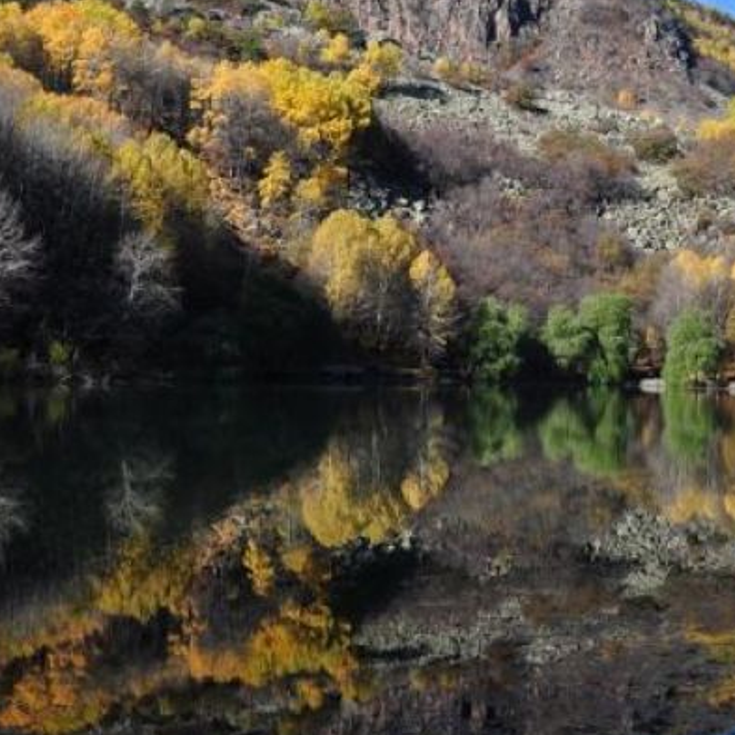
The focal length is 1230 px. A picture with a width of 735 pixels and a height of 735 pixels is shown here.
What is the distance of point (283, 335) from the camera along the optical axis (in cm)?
7274

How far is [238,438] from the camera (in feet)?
129

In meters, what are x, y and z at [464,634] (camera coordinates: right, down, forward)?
(1.20, 3.30, 15.42)

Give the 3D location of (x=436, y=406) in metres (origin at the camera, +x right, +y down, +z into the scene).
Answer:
(3.45, 1.95, 61.54)

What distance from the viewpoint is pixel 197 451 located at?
35.0 metres

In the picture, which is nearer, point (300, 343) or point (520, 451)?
point (520, 451)

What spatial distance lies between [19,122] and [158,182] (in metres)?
9.56

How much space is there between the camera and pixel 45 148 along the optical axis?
6277cm

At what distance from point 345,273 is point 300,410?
82.4 feet

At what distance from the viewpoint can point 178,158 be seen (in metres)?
75.4

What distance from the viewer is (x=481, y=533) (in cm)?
2328

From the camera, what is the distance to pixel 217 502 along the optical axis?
1015 inches

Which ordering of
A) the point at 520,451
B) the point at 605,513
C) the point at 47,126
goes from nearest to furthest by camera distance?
the point at 605,513
the point at 520,451
the point at 47,126

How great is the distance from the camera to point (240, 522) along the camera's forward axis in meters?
23.4

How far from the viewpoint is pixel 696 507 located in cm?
2744

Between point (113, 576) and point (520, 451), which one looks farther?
point (520, 451)

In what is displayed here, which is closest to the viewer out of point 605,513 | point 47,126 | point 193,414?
point 605,513

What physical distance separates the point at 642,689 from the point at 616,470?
72.8ft

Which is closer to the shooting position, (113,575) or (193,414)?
(113,575)

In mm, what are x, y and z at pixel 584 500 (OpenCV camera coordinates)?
(4967, 3032, 28397)

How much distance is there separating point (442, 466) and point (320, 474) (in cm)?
425

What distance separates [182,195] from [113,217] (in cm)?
794

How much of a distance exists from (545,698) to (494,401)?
56.0 meters
